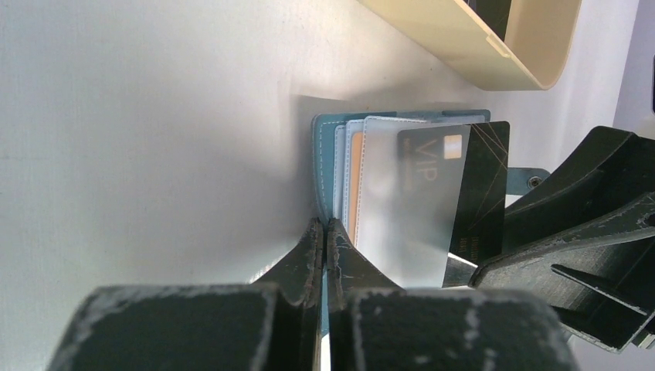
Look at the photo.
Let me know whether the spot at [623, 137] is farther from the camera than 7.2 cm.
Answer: Yes
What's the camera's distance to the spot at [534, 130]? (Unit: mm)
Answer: Estimated at 314 mm.
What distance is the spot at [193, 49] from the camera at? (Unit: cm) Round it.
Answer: Roughly 11 cm from the viewpoint.
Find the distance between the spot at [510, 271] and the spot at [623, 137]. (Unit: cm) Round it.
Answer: 10 cm
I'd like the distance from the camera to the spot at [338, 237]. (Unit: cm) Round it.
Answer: I'd estimate 12 cm.
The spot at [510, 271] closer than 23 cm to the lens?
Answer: Yes
